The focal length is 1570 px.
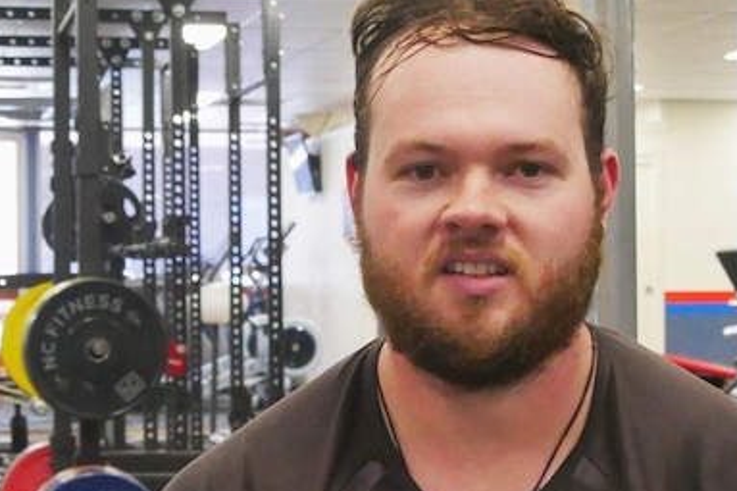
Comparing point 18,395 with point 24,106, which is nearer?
point 18,395

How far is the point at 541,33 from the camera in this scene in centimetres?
121

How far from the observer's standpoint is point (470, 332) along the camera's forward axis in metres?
1.17

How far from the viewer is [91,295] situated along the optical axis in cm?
424

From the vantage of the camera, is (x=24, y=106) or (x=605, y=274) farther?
(x=24, y=106)

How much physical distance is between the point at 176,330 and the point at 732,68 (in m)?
5.02

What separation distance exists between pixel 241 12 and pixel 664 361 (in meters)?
7.91

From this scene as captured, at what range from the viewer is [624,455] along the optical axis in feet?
3.94

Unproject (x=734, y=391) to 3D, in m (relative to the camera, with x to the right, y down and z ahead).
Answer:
(1.12, 0.45, 4.73)

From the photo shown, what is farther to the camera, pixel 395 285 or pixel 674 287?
pixel 674 287

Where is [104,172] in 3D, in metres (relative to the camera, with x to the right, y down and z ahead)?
(-0.95, -0.26, 5.80)

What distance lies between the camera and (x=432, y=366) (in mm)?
1191

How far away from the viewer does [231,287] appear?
7.97 meters

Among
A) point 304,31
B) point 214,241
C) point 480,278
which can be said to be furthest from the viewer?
point 214,241

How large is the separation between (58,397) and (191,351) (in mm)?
2564

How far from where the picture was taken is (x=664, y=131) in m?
12.1

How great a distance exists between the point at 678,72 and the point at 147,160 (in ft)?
15.7

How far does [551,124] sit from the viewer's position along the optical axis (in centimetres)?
118

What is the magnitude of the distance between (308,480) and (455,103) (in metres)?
0.31

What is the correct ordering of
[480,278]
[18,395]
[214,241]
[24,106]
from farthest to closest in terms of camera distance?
[214,241] > [24,106] > [18,395] > [480,278]

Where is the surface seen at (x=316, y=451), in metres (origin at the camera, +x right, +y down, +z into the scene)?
(-0.04, 0.16, 1.25)

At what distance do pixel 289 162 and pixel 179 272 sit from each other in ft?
25.4

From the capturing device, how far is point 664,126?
12.1 m
